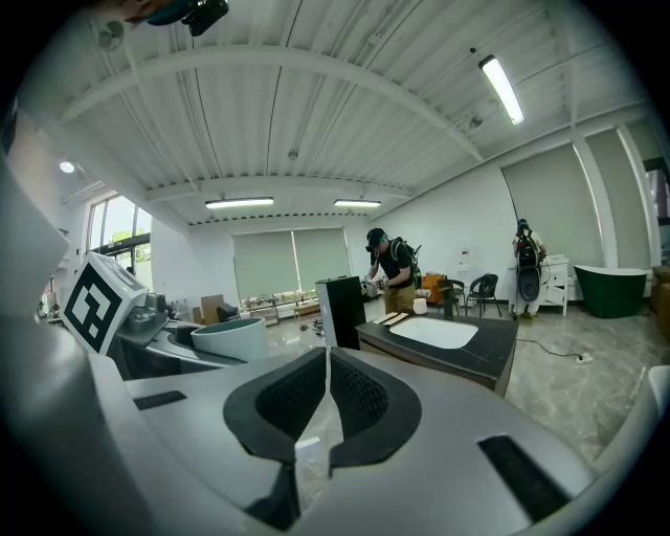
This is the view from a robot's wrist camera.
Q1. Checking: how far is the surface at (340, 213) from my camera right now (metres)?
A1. 4.58 metres.

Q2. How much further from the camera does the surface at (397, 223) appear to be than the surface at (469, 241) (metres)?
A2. 1.68 metres.

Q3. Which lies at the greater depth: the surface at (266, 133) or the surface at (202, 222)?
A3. The surface at (202, 222).

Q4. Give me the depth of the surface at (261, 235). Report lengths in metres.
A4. 3.96 metres.

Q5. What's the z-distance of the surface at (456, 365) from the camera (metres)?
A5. 0.38 metres.

